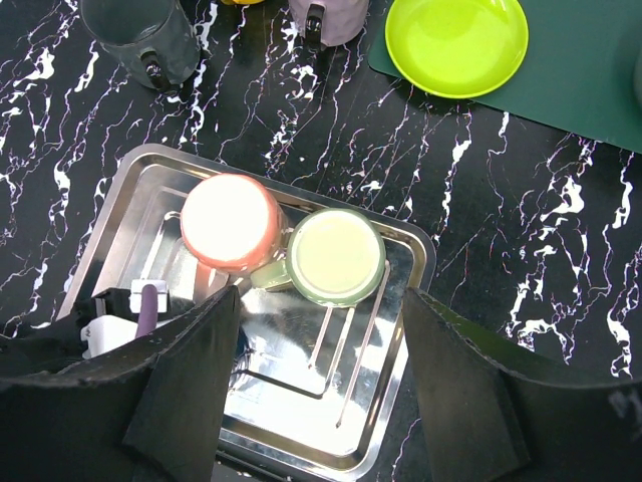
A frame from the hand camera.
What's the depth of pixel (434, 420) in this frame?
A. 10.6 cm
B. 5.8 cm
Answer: A
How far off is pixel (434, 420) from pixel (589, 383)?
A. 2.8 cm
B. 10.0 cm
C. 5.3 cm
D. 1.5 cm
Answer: C
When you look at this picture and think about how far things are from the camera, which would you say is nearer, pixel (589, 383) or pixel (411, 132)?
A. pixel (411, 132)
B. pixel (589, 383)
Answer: B
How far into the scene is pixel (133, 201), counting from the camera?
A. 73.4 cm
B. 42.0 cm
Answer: B
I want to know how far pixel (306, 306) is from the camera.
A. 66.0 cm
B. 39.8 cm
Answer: B
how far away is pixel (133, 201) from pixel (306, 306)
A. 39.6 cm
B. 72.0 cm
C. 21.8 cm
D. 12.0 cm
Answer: C
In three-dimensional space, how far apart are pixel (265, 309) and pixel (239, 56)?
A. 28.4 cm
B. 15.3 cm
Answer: A
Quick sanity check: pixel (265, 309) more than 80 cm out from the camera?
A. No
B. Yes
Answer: A
